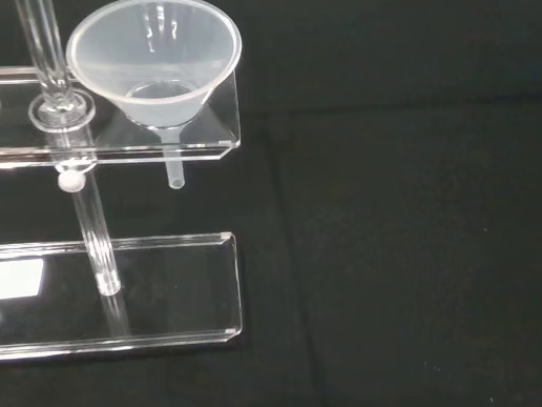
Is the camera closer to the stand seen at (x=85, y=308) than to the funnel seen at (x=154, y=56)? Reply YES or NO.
NO.
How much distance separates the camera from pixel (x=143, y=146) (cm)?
34 centimetres.
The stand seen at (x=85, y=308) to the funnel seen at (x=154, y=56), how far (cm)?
21 centimetres.
